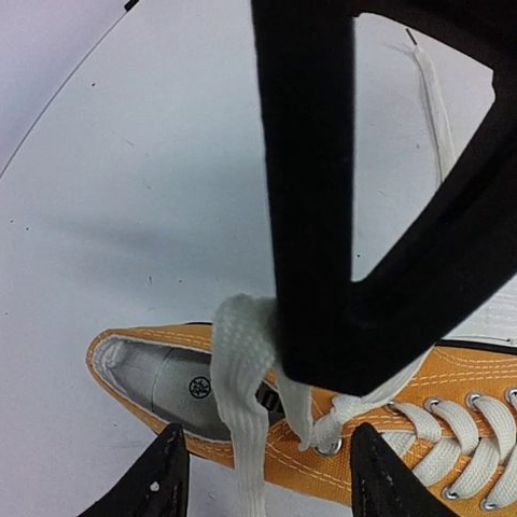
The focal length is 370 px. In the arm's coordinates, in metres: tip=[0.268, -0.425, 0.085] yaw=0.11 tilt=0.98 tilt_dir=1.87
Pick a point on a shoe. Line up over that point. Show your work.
Shoe: pixel (505, 425)
Where the gripper would land: (289, 437)
Gap right in the image ≈ 0.074 m
Gap up in the image ≈ -0.005 m (measured parallel to the ground, though from here the point appears above the landing spot)
Image right, in the arm's axes = (cos(yaw), sin(yaw)) = (cos(0.11), sin(0.11)) = (0.994, 0.110)
Image up, in the arm's axes = (-sin(yaw), cos(yaw)) = (-0.110, 0.994)
Move = gap right × image right + gap up × image up = 0.074 × (0.994, 0.110) + (-0.005) × (-0.110, 0.994) = (0.074, 0.003) m
Target = tip + move = (0.268, -0.425) + (0.074, 0.003) = (0.342, -0.422) m
Length of the move = √(0.074² + 0.003²) = 0.074 m
Lined up to begin with (within 0.02 m)? 0.074 ≥ 0.02, so no
